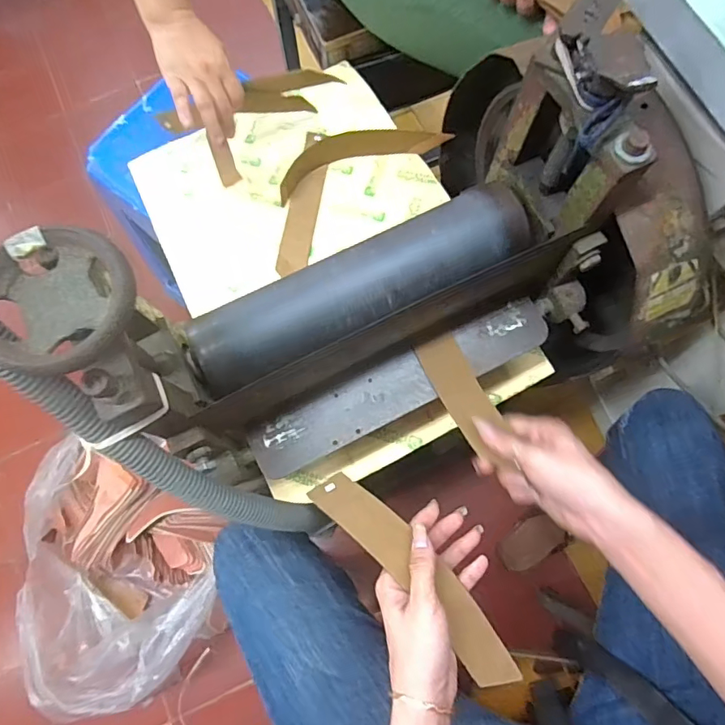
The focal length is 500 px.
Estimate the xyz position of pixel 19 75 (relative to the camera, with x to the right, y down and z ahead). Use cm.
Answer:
(-85.6, -71.6, 123.5)

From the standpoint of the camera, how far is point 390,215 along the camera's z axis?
2.002ft

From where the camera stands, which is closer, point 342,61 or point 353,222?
point 353,222

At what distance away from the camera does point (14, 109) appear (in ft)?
4.014

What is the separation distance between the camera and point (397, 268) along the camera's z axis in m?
0.419

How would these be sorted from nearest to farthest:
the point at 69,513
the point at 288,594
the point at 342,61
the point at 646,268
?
the point at 646,268, the point at 288,594, the point at 342,61, the point at 69,513

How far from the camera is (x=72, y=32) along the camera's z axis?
3.964 feet

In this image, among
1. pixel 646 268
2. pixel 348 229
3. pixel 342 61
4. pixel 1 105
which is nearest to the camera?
pixel 646 268

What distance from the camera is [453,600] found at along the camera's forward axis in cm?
39.9

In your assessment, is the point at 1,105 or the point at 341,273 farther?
the point at 1,105

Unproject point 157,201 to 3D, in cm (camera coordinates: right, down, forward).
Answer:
(-26.4, -20.8, 64.1)

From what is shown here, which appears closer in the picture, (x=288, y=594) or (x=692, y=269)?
(x=692, y=269)

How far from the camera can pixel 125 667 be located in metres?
0.789

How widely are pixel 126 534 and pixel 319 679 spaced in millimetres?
530

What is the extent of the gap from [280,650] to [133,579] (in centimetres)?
64.3

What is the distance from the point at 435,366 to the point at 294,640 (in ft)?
0.901

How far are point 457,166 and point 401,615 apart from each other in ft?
1.708

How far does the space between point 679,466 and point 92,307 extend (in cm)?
53.4

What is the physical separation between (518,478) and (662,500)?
186 millimetres

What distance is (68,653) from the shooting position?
2.682 feet

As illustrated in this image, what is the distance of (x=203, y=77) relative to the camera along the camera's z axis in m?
0.541

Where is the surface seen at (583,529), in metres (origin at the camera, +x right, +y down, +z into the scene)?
(0.166, 0.125, 0.380)

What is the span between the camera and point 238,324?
398 millimetres
